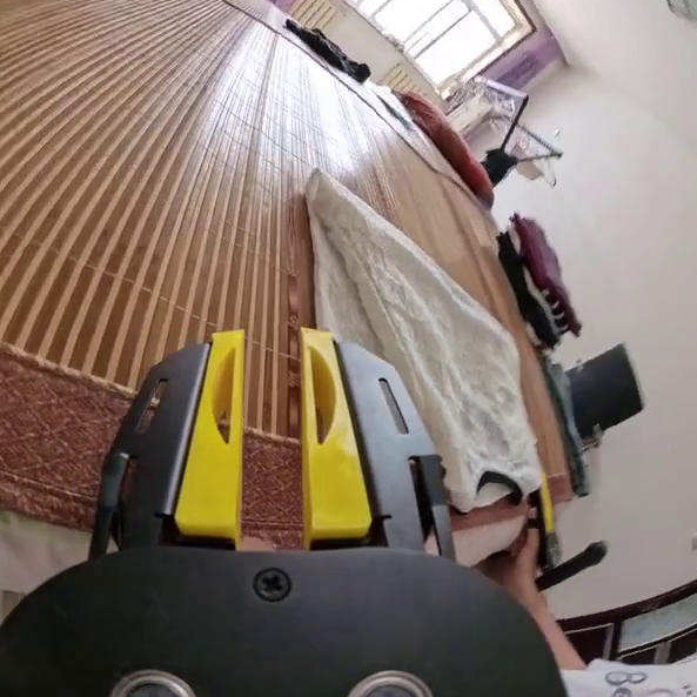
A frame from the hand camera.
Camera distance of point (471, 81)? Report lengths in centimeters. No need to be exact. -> Around 425 cm.
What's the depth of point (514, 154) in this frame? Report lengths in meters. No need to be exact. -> Around 3.95 m.
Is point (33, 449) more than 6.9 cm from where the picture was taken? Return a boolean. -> True
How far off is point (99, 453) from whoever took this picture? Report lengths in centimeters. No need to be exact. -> Around 15 cm.
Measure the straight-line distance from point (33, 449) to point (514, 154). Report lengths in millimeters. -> Around 5356 mm.
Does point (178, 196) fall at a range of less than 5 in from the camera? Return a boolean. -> False
